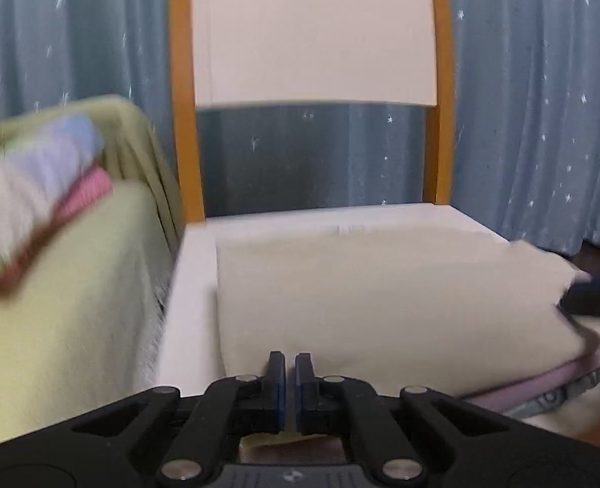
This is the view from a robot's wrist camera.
[request] farther from camera: the surface at (245,254) than the surface at (332,277)? Return a boolean.
[reply] True
[request] Tell me the distance between the camera and the surface at (575,97). Use a full sentence.
[reply] Looking through the camera, the surface at (575,97) is about 93.2 centimetres away.
[request] Could you figure out which of the surface at (491,85) and the surface at (462,279) is farther away? Use a full sentence.
[reply] Out of the surface at (491,85) and the surface at (462,279), the one further from the camera is the surface at (491,85).
[request] Which is closer to the camera if you compare the surface at (205,292) and the surface at (268,207)? Use a full sentence.
[reply] Looking at the surface at (205,292) and the surface at (268,207), the camera sits closer to the surface at (205,292).
[request] What is the direct line distance between the surface at (462,279) and the surface at (491,85)? Use a full sentence.
[reply] The segment joining the surface at (462,279) and the surface at (491,85) has a length of 95.4 centimetres.
